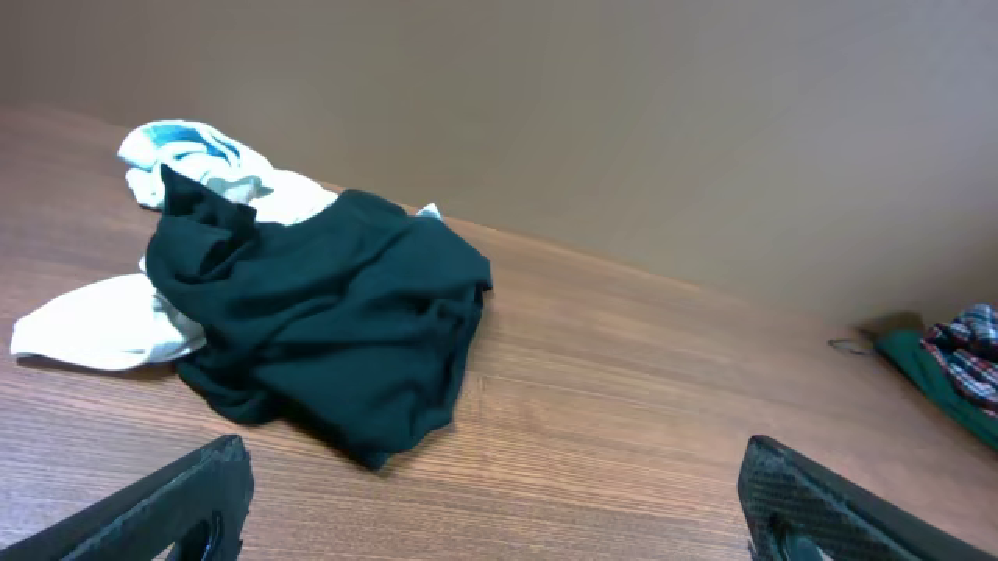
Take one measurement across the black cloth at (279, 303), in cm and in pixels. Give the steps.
Physical size: about 21.3 cm
Endpoints: (146, 263), (464, 359)
Apparent size = sqrt((464 - 146)^2 + (359 - 263)^2) = 332 px
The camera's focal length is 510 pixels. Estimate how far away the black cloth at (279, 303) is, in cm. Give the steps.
Depth = focal length * physical size / apparent size = 510 * 21.3 / 332 = 32.7 cm
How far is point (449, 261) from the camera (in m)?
0.39
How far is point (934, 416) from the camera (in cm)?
59.9
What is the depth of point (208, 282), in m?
0.28
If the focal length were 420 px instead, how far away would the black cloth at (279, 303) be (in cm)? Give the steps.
Depth = focal length * physical size / apparent size = 420 * 21.3 / 332 = 26.9 cm
